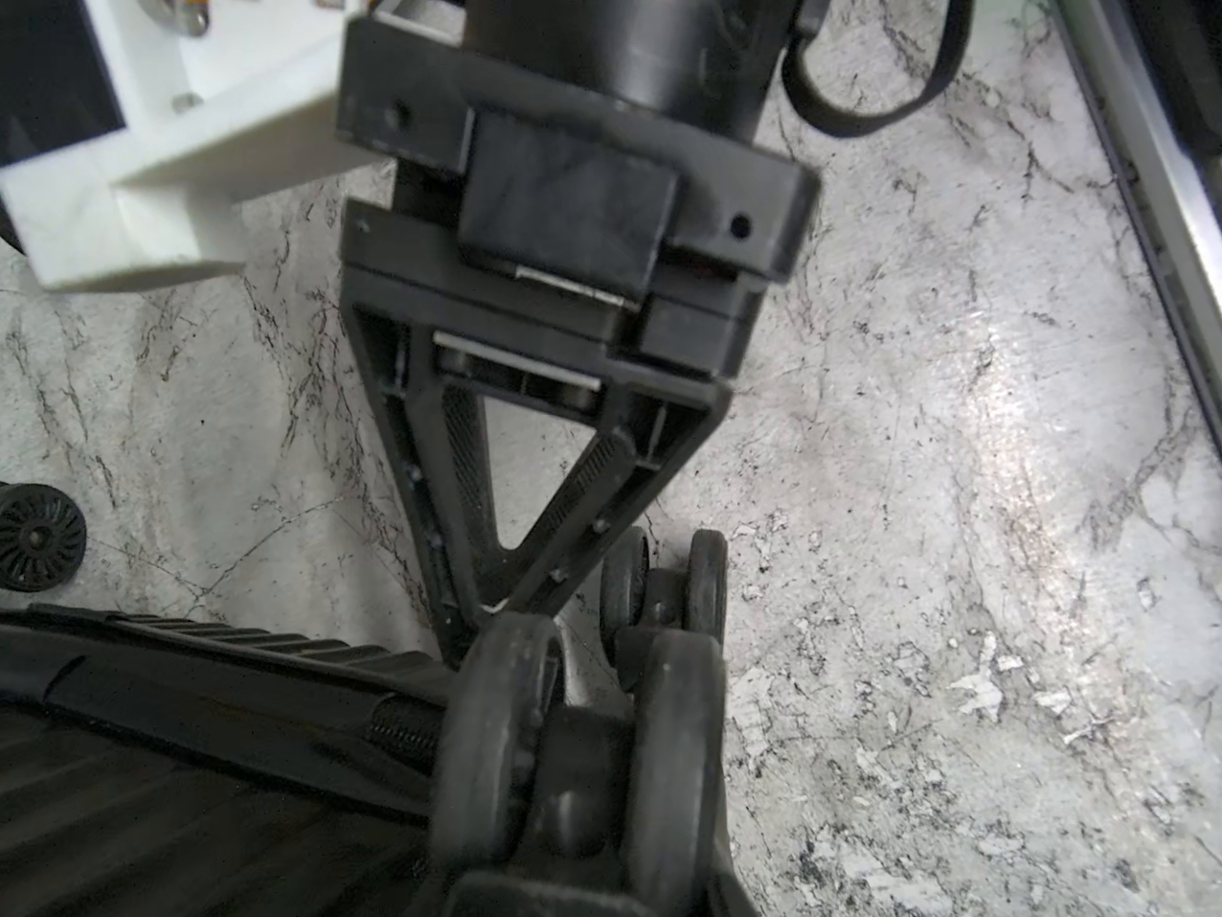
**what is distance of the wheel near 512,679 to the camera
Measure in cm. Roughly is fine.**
9

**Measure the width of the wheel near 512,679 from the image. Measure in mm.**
14

